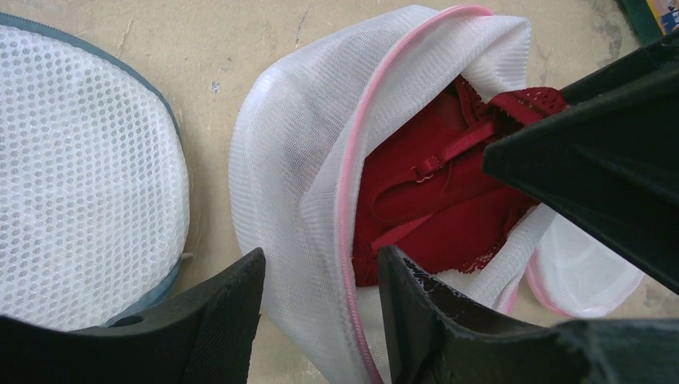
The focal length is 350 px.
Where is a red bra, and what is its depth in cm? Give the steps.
Position in the image: (435, 208)
Edge pixels: (447, 269), (470, 86)
Apparent span = √((470 − 447)² + (269 − 86)²) = 184 px
Real span ≈ 9.9 cm
Distance from the camera = focal length × real span ÷ apparent span = 350 × 9.9 ÷ 184 = 18.8 cm
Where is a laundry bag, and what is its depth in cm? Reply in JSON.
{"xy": [95, 175], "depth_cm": 16.8}
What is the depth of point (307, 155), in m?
0.18
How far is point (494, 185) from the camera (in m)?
0.18
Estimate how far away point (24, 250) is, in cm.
15.2
